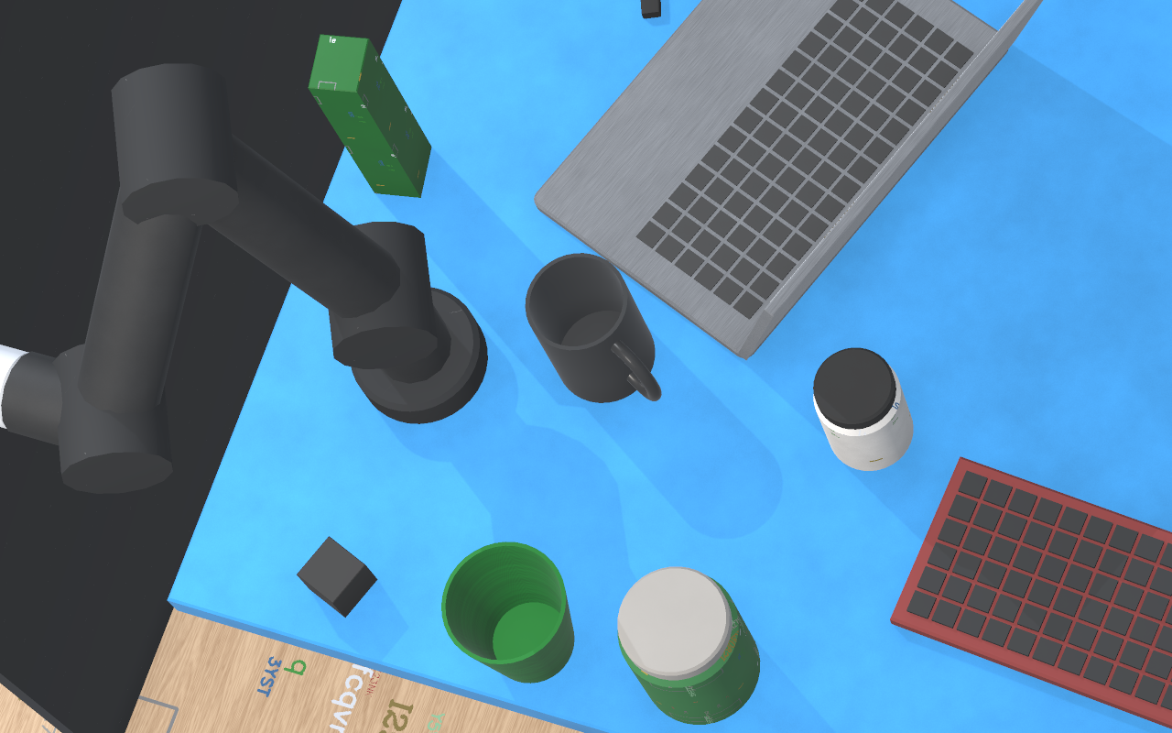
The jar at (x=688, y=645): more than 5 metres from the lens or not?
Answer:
Nope.
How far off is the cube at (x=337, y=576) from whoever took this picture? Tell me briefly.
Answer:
It's about 2.72 metres away.
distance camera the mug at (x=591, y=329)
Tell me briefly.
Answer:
The depth is 2.79 metres.
